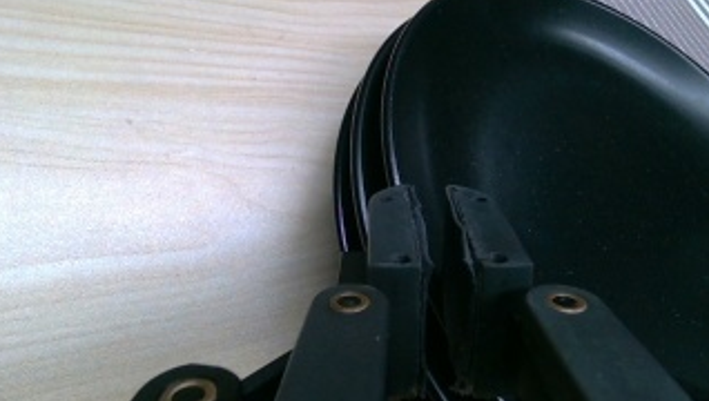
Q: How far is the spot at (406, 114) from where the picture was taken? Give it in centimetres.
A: 14.8
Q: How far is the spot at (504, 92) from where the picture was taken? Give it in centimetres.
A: 18.7
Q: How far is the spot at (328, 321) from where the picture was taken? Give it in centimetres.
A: 6.8
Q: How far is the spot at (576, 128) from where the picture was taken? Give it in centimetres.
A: 19.7
